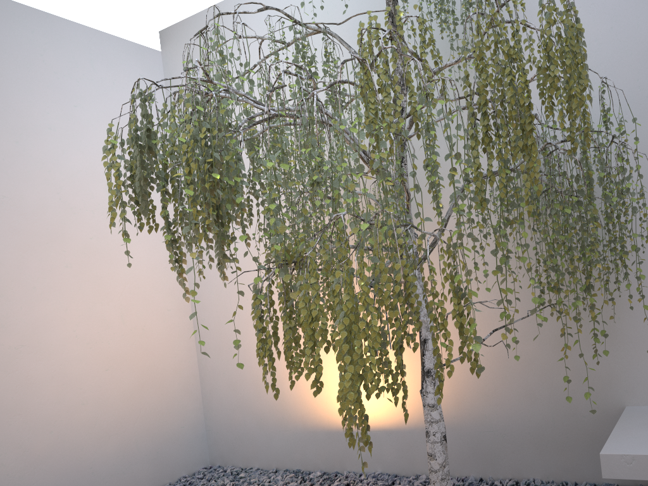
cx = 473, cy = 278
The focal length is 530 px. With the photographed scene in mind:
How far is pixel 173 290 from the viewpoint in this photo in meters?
4.00

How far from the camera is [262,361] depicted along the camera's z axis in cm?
186

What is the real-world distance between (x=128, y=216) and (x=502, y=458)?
10.1ft

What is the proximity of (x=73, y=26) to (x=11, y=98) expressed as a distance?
0.70 m

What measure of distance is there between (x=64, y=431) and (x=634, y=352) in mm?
3411

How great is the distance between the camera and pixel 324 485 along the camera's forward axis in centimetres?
335

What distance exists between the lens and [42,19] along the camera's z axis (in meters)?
3.38

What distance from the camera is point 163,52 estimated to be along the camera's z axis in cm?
409

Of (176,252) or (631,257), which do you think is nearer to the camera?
(176,252)

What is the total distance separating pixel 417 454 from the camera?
3323 mm

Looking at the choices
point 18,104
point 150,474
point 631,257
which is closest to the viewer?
point 631,257

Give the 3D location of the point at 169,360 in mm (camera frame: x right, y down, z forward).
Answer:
(-2225, 599, 3915)

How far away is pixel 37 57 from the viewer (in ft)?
10.9

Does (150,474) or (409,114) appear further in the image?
(150,474)

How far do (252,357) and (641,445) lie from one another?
2.86 metres

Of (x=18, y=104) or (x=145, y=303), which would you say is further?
(x=145, y=303)

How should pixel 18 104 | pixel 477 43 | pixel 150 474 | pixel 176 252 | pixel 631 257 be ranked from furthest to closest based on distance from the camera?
pixel 150 474
pixel 18 104
pixel 631 257
pixel 176 252
pixel 477 43

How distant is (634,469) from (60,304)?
3.49 metres

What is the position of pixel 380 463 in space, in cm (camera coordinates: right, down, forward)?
(-59, 120, 345)

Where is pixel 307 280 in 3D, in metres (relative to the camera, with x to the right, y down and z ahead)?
(-0.52, 0.00, 1.67)

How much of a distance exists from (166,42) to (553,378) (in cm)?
386

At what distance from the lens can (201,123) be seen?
1830 millimetres

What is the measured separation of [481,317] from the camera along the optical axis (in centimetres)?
309
